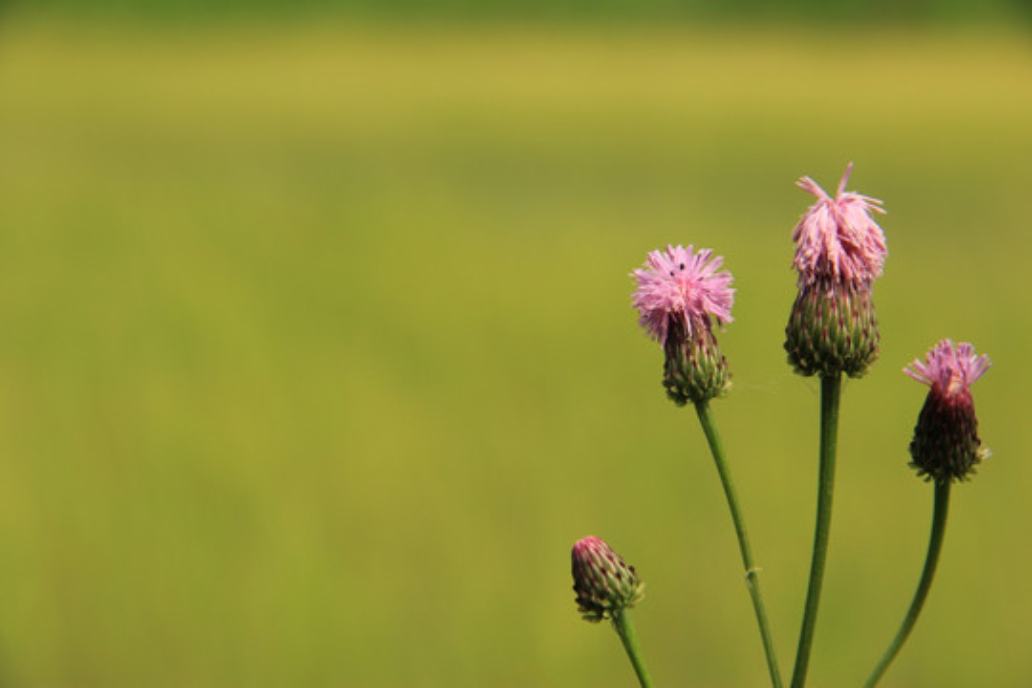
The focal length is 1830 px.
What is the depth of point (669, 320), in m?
0.31
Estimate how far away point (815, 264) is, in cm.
29.6
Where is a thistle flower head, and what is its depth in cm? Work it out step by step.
Location: (948, 413)
Edges: (945, 480), (950, 341)
Size in pixels = sqrt((950 - 945)**2 + (480 - 341)**2) = 139 px
True size ~ 2.3 cm
Distance from the camera = focal length * true size / size in pixels = 1830 * 2.3 / 139 = 30.3 cm
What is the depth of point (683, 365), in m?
0.31
